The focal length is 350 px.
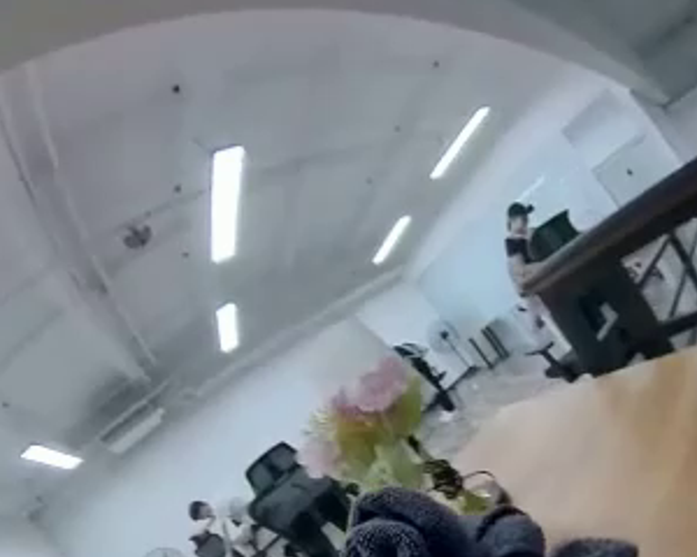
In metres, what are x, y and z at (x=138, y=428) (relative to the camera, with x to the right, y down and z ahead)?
(-3.011, 1.787, 4.502)

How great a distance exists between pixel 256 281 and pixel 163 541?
12.516 ft

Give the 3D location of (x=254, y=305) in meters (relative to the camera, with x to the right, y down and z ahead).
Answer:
(-1.448, 0.368, 5.680)

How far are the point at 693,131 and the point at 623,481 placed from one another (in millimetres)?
6117

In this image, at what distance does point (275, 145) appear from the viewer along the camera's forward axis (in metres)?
3.708

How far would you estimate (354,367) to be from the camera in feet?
1.518

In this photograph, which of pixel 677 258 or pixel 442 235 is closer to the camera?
pixel 677 258

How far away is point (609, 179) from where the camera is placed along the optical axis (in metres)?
3.781

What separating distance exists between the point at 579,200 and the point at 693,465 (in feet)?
15.739

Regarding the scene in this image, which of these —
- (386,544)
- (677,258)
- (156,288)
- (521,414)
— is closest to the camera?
(386,544)

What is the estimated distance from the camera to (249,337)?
5.457 meters

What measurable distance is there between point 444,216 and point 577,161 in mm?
2177

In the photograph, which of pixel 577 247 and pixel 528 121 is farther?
pixel 528 121

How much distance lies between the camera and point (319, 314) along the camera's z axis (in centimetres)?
582.2

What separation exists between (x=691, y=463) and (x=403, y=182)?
5.628 m

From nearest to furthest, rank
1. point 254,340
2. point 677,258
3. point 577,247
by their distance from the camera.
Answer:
point 577,247, point 677,258, point 254,340

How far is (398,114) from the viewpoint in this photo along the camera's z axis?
430.3 centimetres

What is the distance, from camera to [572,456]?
1.315 ft

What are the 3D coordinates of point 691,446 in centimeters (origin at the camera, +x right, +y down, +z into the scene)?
(37.0, 15.6, 23.2)

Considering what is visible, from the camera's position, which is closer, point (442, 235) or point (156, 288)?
point (156, 288)

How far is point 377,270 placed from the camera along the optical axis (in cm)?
633.2

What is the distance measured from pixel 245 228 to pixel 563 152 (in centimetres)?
395.3

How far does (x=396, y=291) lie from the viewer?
247.24 inches
